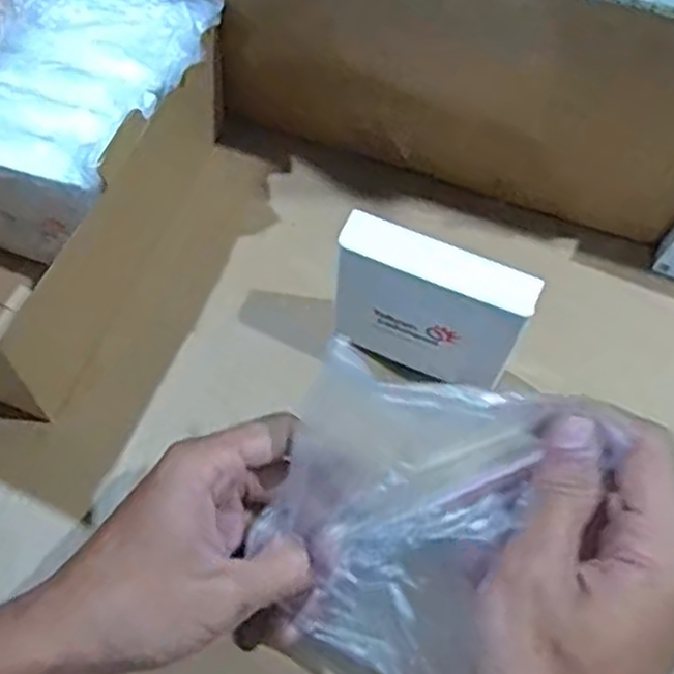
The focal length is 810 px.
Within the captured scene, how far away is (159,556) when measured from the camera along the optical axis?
0.311 metres

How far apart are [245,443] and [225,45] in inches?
8.80

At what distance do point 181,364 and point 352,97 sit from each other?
0.565 ft

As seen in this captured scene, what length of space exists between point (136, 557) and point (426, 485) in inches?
4.57

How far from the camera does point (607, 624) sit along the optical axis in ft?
0.926

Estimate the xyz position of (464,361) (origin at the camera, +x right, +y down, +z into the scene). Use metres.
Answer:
(0.055, 0.009, 0.387)

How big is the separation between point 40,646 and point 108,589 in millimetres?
31

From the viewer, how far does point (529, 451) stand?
32.4cm

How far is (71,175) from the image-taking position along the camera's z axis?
1.151ft

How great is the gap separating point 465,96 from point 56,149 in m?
0.206

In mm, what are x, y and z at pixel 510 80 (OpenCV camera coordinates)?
(81, -125, 395)

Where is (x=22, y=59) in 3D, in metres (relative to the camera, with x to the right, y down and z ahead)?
(-0.156, -0.138, 0.370)

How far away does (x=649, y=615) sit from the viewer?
284 millimetres

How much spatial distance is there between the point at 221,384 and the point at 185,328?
36mm

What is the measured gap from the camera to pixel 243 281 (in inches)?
17.24

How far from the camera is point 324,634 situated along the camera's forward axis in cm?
33.7

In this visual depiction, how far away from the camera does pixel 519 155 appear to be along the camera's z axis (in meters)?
0.435

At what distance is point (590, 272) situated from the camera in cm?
46.6
